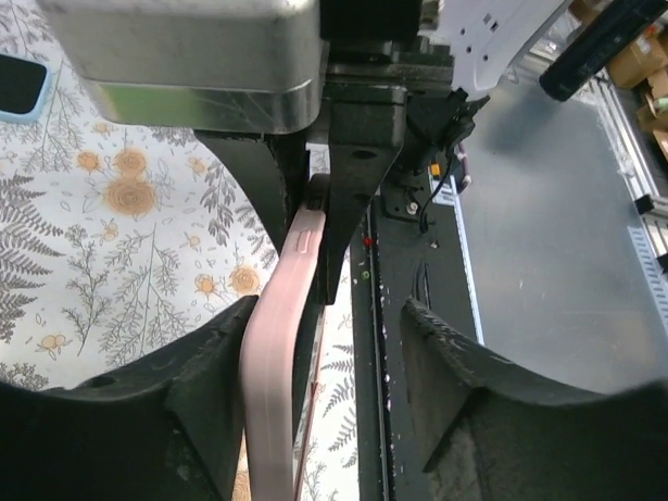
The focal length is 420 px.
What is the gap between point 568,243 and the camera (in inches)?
24.39

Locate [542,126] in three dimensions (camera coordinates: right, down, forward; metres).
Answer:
(0.363, -0.215, 0.732)

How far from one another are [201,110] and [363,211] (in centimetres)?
9.5

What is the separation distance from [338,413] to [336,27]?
383 millimetres

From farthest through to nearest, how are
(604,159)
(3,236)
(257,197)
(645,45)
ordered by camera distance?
(645,45) → (604,159) → (3,236) → (257,197)

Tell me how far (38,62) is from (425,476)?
1.900ft

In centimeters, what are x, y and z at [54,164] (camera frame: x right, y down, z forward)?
(-27.1, -8.4, 40.8)

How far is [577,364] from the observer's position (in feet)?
1.716

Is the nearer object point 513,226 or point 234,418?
point 234,418

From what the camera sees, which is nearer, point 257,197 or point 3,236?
point 257,197

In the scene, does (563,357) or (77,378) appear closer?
(77,378)

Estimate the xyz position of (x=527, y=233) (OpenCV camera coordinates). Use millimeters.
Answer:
(274, -25, 598)

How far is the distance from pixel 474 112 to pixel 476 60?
0.062 m

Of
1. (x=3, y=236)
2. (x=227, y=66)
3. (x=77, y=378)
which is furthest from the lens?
(x=3, y=236)

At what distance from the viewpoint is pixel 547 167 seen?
2.247 ft

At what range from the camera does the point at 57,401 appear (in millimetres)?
43

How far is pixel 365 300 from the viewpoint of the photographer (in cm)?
47.4

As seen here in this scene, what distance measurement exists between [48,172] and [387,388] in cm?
39.2

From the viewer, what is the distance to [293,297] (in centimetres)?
11.0

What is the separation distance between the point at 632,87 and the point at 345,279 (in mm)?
3246

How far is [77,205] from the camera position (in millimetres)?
398

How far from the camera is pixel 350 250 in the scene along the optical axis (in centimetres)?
48.7

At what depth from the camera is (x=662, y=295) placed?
0.645 m
